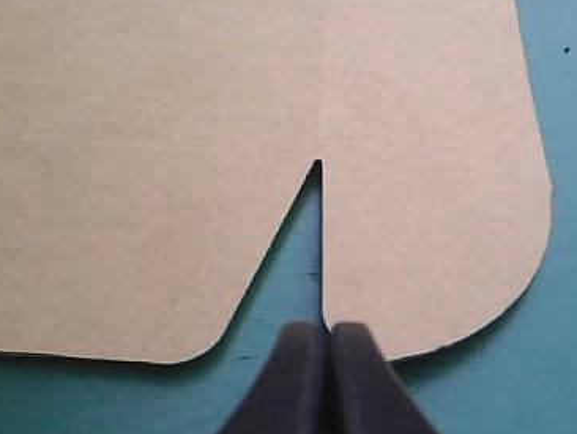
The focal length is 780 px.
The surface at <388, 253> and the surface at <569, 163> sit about 4.0 inches from each other.
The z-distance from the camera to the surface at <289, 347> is 4.3 inches.
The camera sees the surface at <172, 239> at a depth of 12.1 inches.
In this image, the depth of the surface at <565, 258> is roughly 12.3 inches.
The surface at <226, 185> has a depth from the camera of 12.8 inches.
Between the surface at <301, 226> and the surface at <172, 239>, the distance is 2.0 inches.
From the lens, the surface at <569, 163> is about 13.6 inches away.
